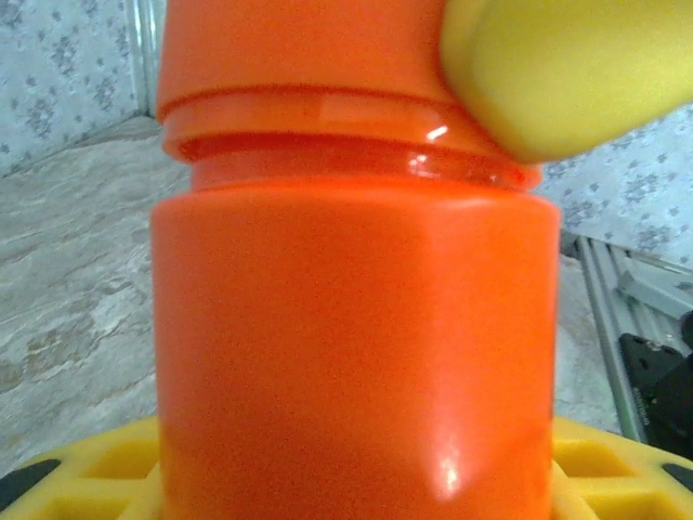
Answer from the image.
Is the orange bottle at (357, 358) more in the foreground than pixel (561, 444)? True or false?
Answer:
true
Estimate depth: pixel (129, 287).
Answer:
39.9 cm
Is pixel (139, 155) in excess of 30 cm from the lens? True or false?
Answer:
true
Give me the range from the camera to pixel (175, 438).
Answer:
5.3 cm
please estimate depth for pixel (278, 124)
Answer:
4.7 cm
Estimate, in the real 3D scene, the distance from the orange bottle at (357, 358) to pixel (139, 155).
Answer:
63.1 cm
